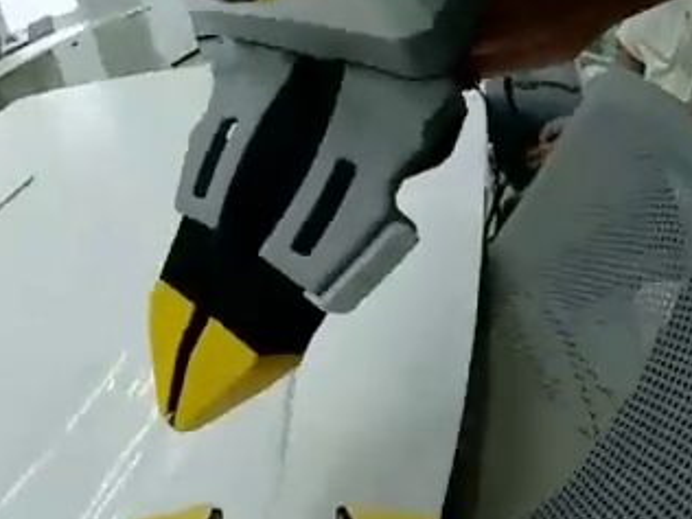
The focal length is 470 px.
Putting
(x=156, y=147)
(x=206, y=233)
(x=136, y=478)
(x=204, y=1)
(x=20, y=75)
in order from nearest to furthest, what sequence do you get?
(x=204, y=1) < (x=206, y=233) < (x=136, y=478) < (x=156, y=147) < (x=20, y=75)

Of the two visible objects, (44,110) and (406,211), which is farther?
(44,110)

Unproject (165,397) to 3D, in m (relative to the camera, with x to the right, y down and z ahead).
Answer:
(-0.060, 0.047, 0.143)

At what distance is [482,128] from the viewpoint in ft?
1.707

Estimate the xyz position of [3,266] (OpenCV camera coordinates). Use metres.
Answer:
(-0.345, 0.001, 0.378)

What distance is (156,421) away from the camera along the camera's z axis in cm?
24.1

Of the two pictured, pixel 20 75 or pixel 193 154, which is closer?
pixel 193 154

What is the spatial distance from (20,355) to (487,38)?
356 millimetres

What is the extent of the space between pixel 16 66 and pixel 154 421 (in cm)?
310.3

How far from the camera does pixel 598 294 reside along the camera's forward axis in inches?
8.19

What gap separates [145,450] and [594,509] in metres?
0.228

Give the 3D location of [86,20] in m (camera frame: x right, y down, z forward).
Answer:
(-2.464, -2.474, 3.662)

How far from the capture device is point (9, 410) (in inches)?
9.56

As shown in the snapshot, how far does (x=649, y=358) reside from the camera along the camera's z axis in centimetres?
15.9

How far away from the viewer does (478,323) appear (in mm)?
315

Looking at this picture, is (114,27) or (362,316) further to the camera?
(114,27)

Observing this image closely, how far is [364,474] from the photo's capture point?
0.214m

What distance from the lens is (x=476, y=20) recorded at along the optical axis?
0.345 feet

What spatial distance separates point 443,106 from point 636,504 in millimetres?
150

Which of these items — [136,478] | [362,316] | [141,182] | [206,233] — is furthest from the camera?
[141,182]

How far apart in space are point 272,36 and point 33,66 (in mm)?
3389

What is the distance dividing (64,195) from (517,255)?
49.4cm

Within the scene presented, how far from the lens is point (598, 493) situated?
149 millimetres
